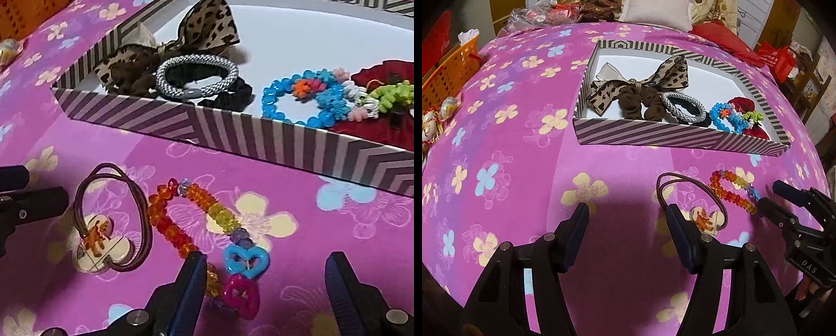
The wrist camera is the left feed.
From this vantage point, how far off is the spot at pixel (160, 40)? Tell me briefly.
0.302 metres or so.
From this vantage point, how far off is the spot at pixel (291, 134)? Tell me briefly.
0.142 metres or so.
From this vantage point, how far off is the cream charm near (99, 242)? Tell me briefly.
0.159 metres or so.
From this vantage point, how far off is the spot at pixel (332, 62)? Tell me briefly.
0.220 metres or so.
